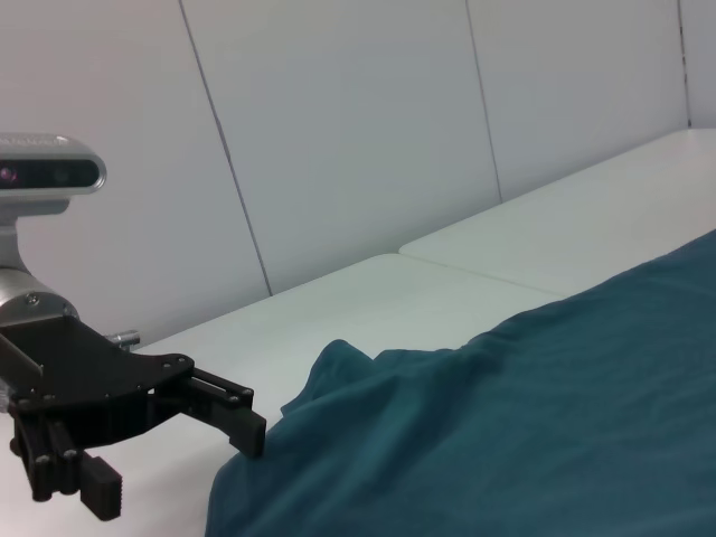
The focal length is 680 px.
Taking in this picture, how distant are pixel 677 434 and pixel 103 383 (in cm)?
32.6

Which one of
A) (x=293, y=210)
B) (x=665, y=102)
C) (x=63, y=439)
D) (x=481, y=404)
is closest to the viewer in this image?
(x=63, y=439)

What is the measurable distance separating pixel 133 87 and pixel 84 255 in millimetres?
205

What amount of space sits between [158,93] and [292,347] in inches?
13.99

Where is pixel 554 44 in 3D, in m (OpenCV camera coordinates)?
(0.287, -0.345, 1.034)

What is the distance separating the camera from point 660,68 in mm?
1124

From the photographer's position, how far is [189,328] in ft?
2.862

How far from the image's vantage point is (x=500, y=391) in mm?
478

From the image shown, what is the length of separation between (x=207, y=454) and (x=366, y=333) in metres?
0.208

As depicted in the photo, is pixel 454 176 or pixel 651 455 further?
pixel 454 176

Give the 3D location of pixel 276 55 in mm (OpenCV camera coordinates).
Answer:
(-110, -274, 860)

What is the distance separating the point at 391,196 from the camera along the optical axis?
971 mm

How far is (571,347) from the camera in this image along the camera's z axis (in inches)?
20.41

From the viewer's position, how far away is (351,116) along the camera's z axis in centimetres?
92.1

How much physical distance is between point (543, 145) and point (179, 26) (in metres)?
0.571

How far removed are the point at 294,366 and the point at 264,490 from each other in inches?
8.34

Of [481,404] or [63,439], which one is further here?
[481,404]

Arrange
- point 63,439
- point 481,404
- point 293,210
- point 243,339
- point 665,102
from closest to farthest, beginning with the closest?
point 63,439 → point 481,404 → point 243,339 → point 293,210 → point 665,102

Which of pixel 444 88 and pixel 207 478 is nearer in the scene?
pixel 207 478

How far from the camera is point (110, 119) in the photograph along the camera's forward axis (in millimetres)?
789

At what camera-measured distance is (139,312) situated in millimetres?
844

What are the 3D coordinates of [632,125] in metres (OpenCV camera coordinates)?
(0.443, -0.242, 1.130)

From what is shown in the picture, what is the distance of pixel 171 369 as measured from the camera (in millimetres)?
399
